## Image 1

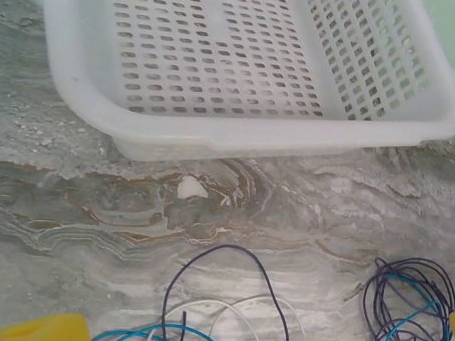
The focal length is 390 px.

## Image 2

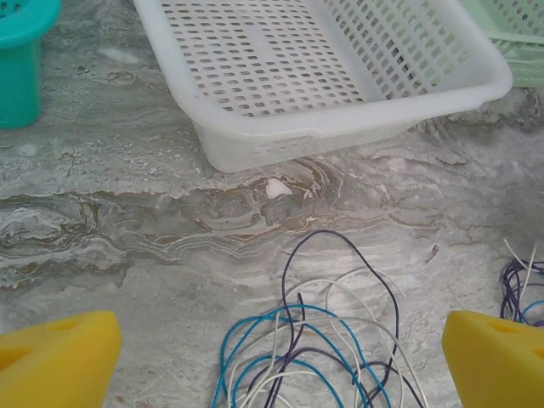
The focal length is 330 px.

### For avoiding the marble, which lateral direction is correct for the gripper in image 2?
right

